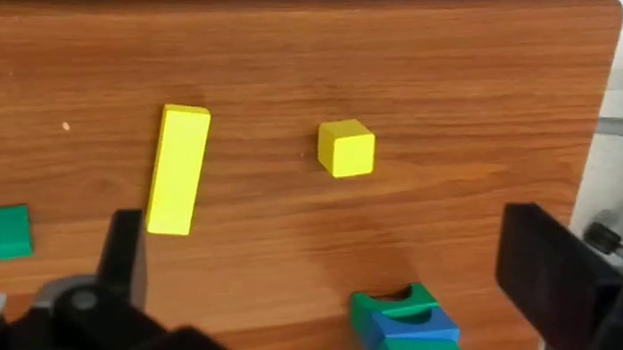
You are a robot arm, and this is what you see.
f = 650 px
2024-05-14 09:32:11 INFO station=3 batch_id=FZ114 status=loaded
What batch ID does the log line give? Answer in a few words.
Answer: FZ114
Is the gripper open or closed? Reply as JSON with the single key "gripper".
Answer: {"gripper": "open"}
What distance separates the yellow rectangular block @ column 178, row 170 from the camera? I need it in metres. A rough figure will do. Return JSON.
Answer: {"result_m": 0.43}
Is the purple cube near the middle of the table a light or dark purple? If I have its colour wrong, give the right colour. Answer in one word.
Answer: Yellow
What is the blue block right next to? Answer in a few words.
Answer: Next to green blocks
